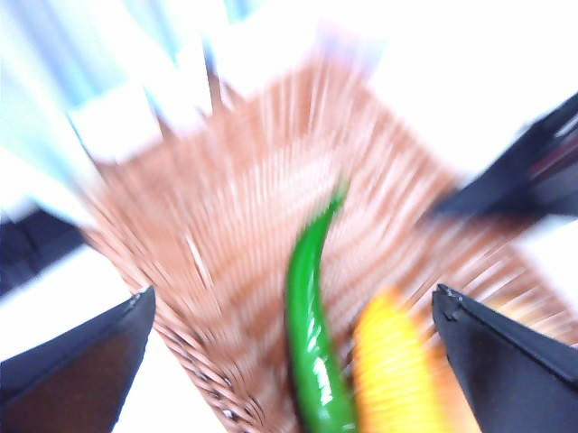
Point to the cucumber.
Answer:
(311, 317)

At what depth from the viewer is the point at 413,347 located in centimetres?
22.5

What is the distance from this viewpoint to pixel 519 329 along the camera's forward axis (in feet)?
0.331

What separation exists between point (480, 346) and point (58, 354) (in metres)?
0.104

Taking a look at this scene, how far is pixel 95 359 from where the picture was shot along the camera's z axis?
0.322 ft

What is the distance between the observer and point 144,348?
0.428ft

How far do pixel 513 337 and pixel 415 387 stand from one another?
0.053 meters

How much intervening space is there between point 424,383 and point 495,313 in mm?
65

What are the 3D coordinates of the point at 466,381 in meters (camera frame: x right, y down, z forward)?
(0.050, 0.049, 0.122)

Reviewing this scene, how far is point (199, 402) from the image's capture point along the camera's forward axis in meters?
0.067

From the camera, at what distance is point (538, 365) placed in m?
0.088

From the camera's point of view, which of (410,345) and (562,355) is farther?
(410,345)

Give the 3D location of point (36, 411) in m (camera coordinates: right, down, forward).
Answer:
(-0.033, 0.025, 0.052)

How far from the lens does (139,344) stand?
0.124 m

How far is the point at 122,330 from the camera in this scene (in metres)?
0.111

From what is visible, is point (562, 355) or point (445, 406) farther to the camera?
point (562, 355)

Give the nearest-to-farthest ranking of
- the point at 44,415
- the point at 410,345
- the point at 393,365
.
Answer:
1. the point at 44,415
2. the point at 393,365
3. the point at 410,345

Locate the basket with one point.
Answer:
[226,234]

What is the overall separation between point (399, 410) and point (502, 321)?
5.4 centimetres
